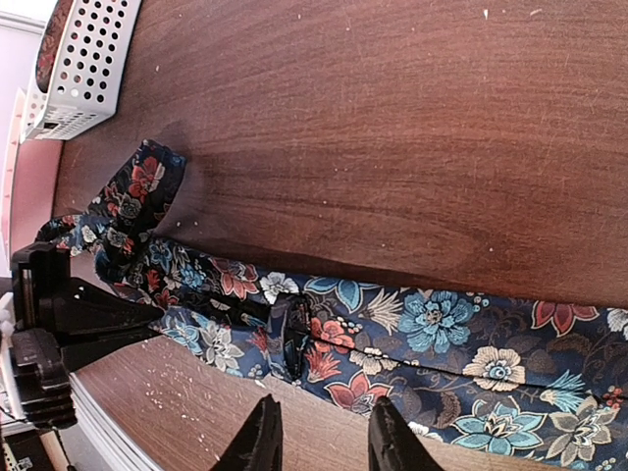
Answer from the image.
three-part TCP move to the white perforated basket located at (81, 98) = Left: 23.9 centimetres, up: 10.8 centimetres and forward: 22.4 centimetres.
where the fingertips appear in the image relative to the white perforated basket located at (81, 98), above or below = Below.
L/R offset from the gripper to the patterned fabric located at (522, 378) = Right: 8.0 centimetres.
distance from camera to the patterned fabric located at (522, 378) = 10.8 centimetres.
